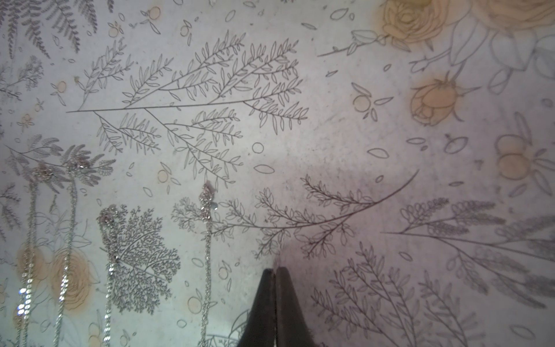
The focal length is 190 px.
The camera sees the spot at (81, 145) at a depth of 13 centimetres.
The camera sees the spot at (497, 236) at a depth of 8 centimetres.
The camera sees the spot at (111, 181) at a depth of 13 centimetres.
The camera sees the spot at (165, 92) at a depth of 12 centimetres.
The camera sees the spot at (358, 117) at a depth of 9 centimetres.
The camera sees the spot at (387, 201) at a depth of 9 centimetres.
